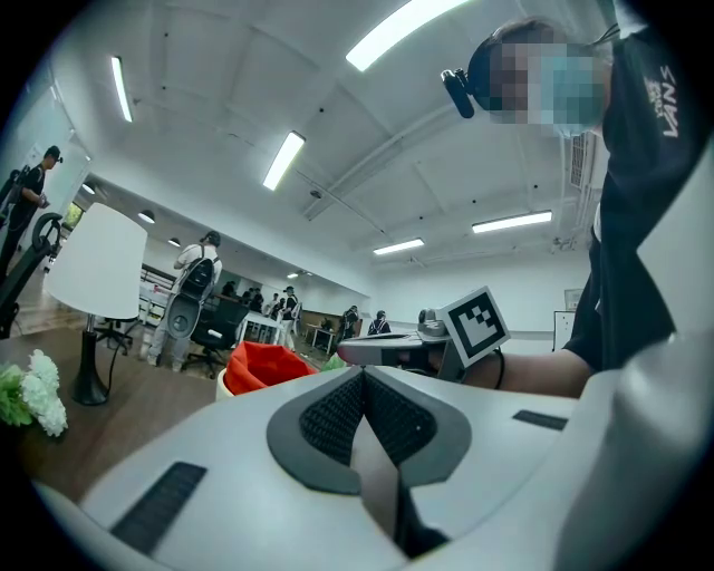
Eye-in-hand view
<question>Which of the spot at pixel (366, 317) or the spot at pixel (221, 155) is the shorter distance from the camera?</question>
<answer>spot at pixel (221, 155)</answer>
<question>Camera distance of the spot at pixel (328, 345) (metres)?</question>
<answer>4.84</answer>
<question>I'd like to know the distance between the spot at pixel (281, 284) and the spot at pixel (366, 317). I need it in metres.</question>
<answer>2.88</answer>
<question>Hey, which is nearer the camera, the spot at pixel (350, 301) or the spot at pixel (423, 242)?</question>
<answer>spot at pixel (423, 242)</answer>
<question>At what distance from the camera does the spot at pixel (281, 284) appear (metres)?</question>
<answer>5.14</answer>
